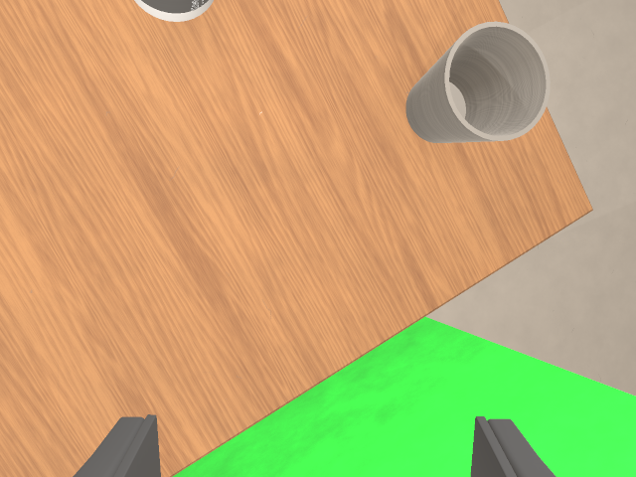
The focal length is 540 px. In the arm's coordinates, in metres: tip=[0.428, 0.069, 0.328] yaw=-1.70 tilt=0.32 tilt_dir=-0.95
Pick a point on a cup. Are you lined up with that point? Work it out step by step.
Cup: pixel (482, 87)
Spot straight below the gripper: (225, 296)
Gap right in the image ~ 0.178 m
Gap up in the image ~ 0.149 m
Image right, in the arm's axes = (cos(yaw), sin(yaw)) = (cos(-1.70), sin(-1.70)) = (-0.129, -0.992)
Image up, in the arm's axes = (-sin(yaw), cos(yaw)) = (0.992, -0.129)
Move = gap right * image right + gap up * image up = 0.178 * (-0.129, -0.992) + 0.149 * (0.992, -0.129) = (0.125, -0.196) m
Target = tip + move = (0.428, 0.069) + (0.125, -0.196) = (0.553, -0.127) m
Distance to move = sqrt(0.125**2 + (-0.196)**2) = 0.232 m
Lined up (within 0.02 m)? 0.232 >= 0.02, so no
